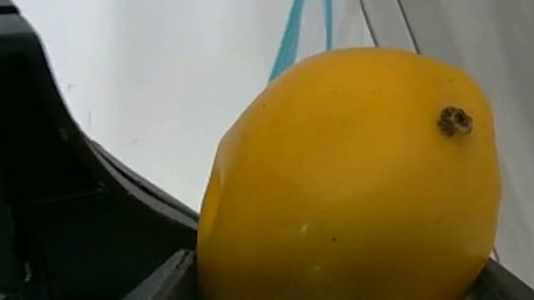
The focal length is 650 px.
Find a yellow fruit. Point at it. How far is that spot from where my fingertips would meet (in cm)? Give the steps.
Where the fingertips would meet: at (332, 269), depth: about 14.9 cm
Yellow fruit: at (345, 234), depth: about 10.9 cm
Ahead = object depth - fingertip depth = 10.9 - 14.9 = -4.0 cm
Right of the fingertips: about 0.3 cm
Down from the fingertips: about -1.1 cm
Distance = sqrt(ahead^2 + right^2 + down^2) = sqrt((-4.0)^2 + 0.3^2 + (-1.1)^2) = 4.2 cm
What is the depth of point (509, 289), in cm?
11.7
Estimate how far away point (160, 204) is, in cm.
16.4
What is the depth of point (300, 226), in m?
0.11
